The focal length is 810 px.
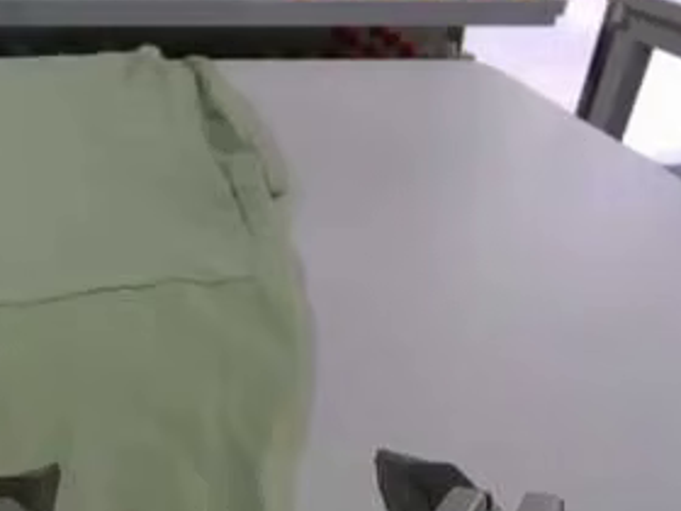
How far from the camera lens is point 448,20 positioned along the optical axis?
1.279m

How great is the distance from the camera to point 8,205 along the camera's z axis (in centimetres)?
39.9

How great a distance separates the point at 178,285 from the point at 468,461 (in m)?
0.148

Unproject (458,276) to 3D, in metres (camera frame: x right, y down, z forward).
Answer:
(0.054, 0.010, 0.397)

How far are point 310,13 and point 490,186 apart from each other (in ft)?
2.520

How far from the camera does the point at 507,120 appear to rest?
1.981ft

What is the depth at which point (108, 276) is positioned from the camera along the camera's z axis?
0.354 m

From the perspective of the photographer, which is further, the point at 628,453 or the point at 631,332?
the point at 631,332

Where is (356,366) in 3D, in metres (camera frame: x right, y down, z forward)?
(0.005, 0.044, 0.321)

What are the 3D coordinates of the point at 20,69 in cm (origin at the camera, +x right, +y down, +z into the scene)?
(-23.5, -13.8, 57.1)

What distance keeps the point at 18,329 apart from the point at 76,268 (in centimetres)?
5.4

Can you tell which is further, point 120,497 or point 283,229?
point 283,229

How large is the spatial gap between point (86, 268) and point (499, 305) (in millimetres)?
188

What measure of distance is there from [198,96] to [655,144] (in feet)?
7.091

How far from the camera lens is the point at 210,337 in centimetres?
32.5

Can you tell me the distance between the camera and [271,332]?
1.095 ft

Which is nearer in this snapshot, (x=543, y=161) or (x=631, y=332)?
(x=631, y=332)

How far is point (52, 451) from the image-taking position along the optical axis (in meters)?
0.251

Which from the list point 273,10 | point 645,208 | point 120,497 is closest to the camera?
point 120,497

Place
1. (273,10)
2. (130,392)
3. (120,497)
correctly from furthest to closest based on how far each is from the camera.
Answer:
1. (273,10)
2. (130,392)
3. (120,497)

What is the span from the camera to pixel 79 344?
306 mm

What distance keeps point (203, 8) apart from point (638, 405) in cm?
95.2

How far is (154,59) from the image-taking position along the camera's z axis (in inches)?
24.41
